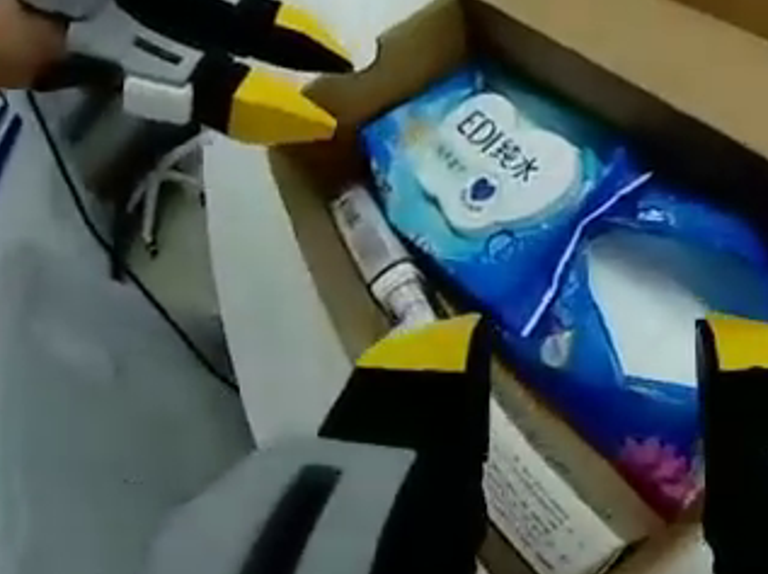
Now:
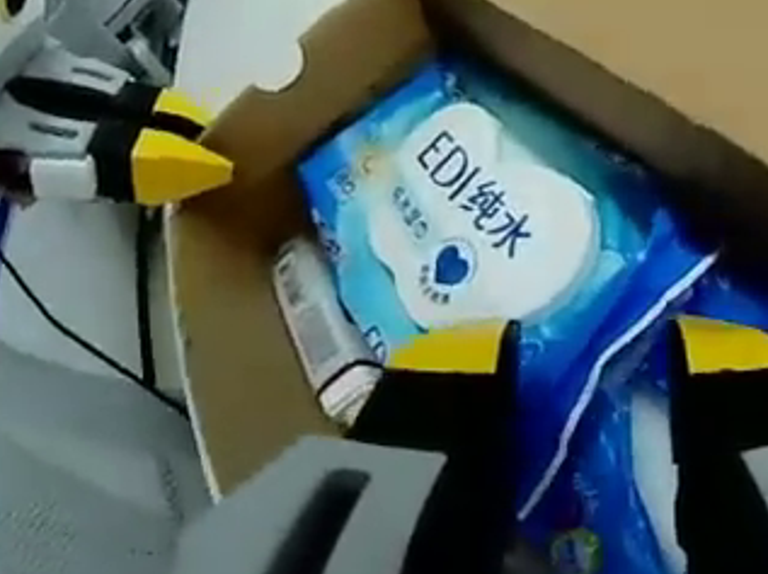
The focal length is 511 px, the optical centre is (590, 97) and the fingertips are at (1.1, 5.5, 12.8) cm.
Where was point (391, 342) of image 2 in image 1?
[434, 241]
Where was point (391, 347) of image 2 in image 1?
[434, 245]
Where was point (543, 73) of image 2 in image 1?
[553, 74]
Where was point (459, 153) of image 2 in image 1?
[488, 124]
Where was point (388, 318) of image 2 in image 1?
[431, 227]
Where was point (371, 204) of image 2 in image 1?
[418, 158]
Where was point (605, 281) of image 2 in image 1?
[584, 196]
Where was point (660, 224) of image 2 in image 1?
[617, 156]
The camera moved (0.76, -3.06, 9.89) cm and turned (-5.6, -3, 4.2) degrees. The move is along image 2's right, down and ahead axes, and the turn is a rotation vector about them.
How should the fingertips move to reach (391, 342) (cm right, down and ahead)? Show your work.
Match in image 1: (434, 241)
Lens distortion: too large to triangulate
Depth ≈ 15.3 cm
Right of the camera ≈ -6.9 cm
Down from the camera ≈ 8.5 cm
Offset = (right, down, depth) - fingertips = (-6.9, 8.5, 15.3) - (1.1, 5.5, 12.8) = (-8.0, 3.0, 2.5) cm
If I closed now, would that point be between the fingertips? no
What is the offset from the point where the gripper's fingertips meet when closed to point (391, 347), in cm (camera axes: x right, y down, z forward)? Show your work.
Match in image 1: (434, 245)
Lens distortion: too large to triangulate
Depth ≈ 15.1 cm
Right of the camera ≈ -6.9 cm
Down from the camera ≈ 8.6 cm
Offset = (right, down, depth) - fingertips = (-6.9, 8.6, 15.1) - (1.1, 5.5, 12.8) = (-8.0, 3.1, 2.3) cm
If I closed now, would that point be between the fingertips? no
